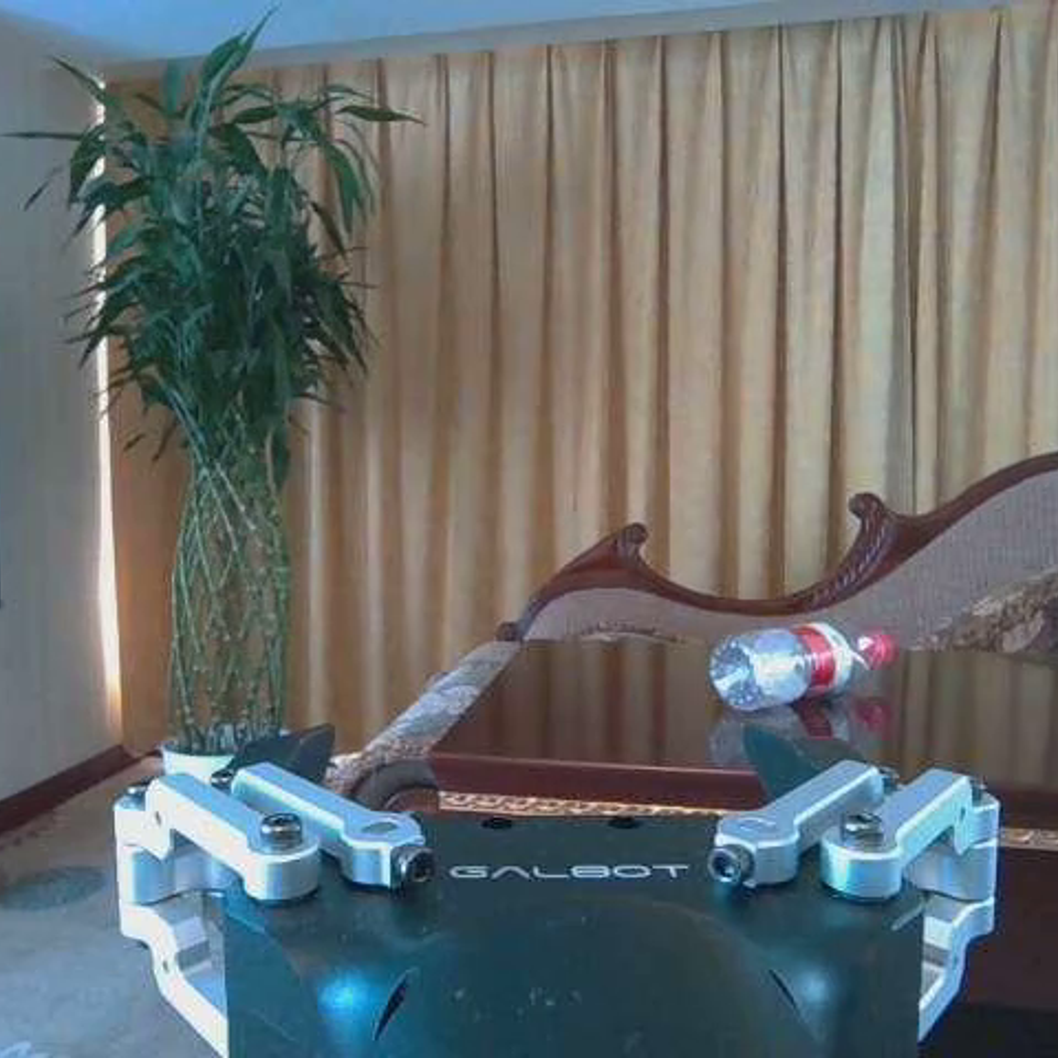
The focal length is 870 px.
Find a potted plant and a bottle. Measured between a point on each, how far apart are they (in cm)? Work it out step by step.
Potted plant: at (221, 292), depth ~ 205.2 cm
Bottle: at (770, 666), depth ~ 70.7 cm
Offset across the image ~ 111.8 cm
Depth offset = 205.2 - 70.7 = 134.5 cm
Total distance = sqrt(offset across the image**2 + depth offset**2) = sqrt(111.8**2 + 134.5**2) = 174.9 cm
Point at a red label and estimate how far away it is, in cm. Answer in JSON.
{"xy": [825, 662], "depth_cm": 73.2}
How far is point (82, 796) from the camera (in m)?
2.743
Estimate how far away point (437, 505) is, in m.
2.817
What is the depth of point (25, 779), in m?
2.590
